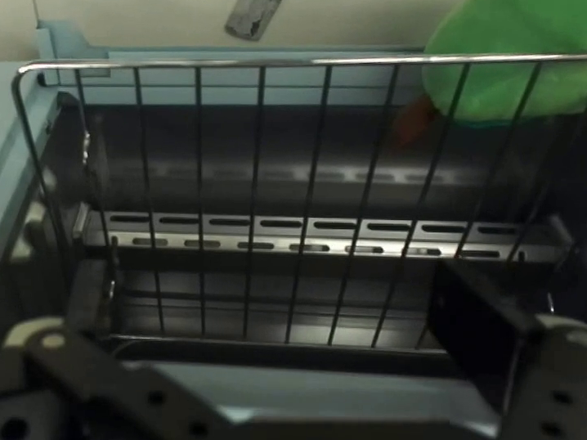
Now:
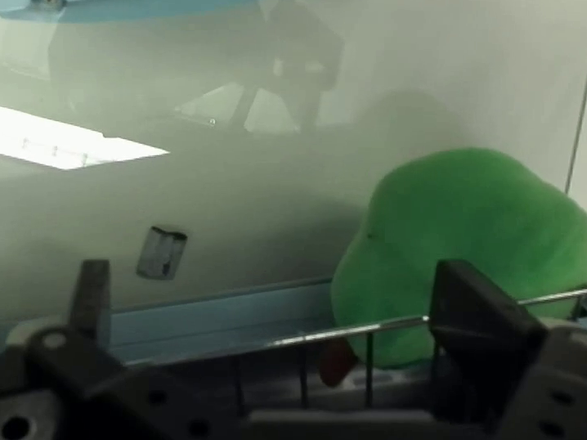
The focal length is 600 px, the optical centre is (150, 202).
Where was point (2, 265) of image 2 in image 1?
out of view
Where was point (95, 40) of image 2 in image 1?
out of view
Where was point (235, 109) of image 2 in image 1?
out of view
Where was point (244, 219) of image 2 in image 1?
out of view
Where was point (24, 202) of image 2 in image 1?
out of view
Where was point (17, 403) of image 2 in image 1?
on the gripper
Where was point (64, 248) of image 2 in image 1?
out of view
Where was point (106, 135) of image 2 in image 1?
out of view
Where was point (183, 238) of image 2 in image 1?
out of view
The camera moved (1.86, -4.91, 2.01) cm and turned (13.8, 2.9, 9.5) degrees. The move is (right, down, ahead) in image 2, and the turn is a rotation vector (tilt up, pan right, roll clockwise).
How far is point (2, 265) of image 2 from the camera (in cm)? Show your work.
In image 1: out of view, so can't triangulate
Depth by eye: about 27.5 cm
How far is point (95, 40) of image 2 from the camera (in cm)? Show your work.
In image 1: out of view, so can't triangulate
Depth by eye: about 22.9 cm
